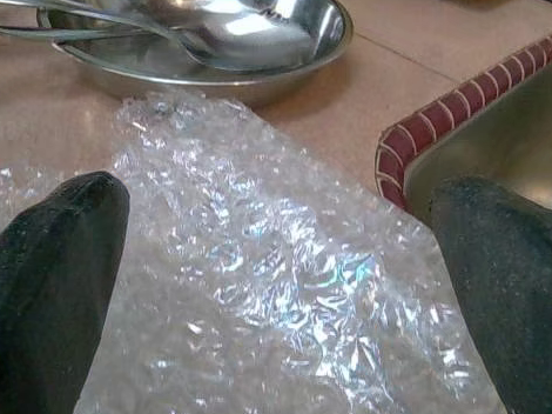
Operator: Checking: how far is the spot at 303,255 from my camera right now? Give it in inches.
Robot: Maybe 5.0in.
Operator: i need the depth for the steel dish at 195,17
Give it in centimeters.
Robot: Depth: 29.3cm.
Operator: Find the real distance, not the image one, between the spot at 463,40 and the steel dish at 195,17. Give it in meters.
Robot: About 0.182m.
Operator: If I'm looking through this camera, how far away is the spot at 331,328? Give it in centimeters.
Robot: The spot at 331,328 sits about 11.4cm away.
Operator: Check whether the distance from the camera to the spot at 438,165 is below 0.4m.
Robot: yes
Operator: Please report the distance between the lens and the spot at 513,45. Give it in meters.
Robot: Maybe 0.322m.
